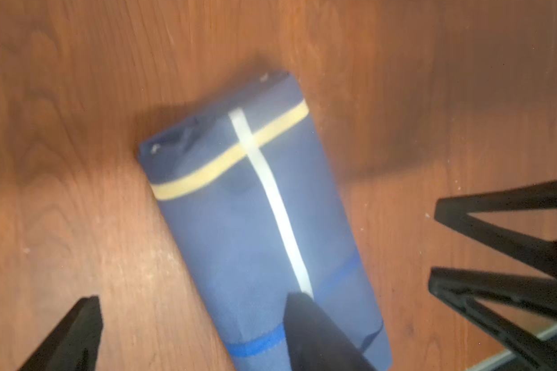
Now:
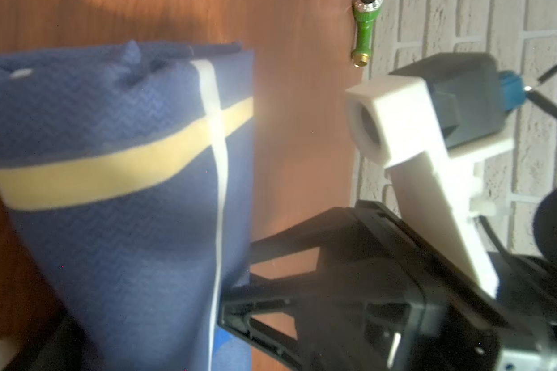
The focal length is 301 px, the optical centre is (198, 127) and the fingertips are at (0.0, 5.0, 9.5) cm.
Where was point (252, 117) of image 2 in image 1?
[303, 118]
